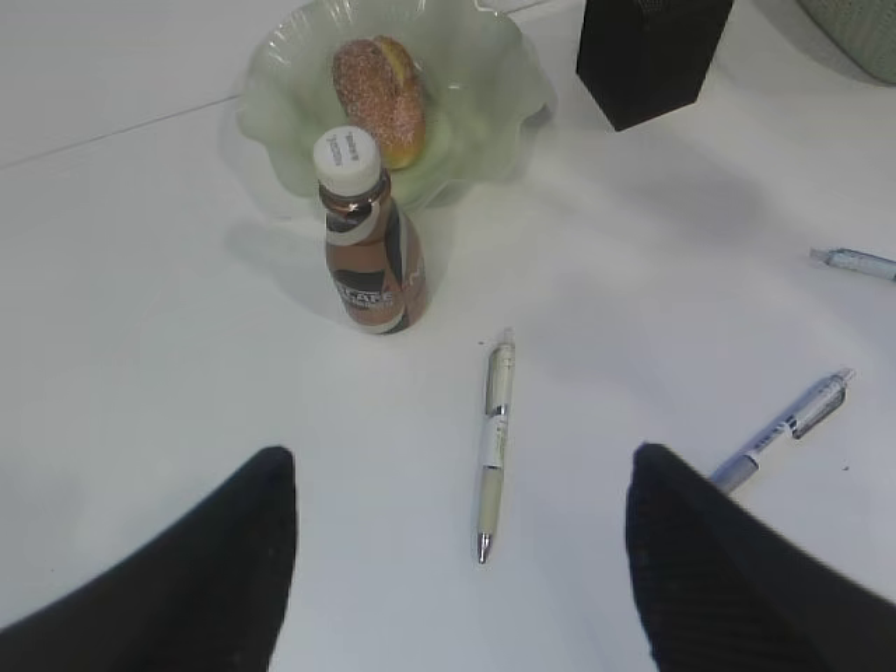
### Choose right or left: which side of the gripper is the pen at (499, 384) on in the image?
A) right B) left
A) right

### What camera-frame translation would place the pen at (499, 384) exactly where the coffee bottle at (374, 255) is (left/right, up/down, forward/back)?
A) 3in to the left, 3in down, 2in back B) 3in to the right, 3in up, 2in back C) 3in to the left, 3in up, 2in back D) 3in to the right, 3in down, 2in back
C) 3in to the left, 3in up, 2in back

